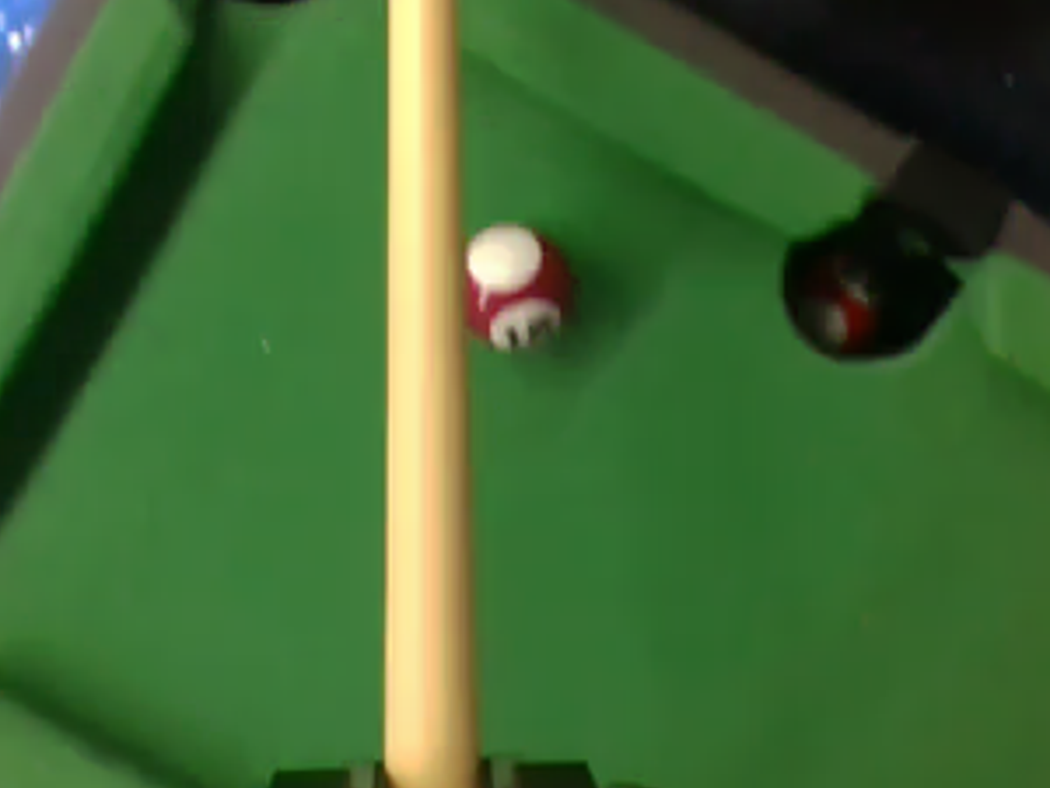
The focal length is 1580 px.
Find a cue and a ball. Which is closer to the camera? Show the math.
Cue: pixel (428, 415), depth ≈ 18.2 cm
Ball: pixel (512, 264), depth ≈ 30.6 cm
Compare the depths: 18.2 < 30.6
Closer to the camera: cue
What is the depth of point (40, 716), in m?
0.351
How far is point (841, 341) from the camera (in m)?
0.342
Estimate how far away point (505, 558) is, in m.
0.339
